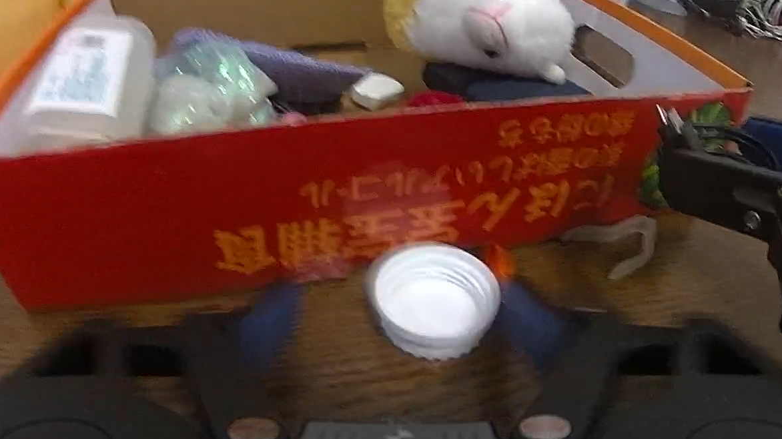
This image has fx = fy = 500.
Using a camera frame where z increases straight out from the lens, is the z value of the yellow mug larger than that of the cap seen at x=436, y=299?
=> yes
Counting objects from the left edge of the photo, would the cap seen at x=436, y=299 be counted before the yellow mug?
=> no
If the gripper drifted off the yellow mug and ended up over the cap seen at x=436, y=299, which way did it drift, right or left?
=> right
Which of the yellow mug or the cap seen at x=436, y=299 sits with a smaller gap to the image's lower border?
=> the cap
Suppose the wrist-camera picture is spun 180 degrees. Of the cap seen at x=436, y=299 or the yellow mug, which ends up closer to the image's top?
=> the cap
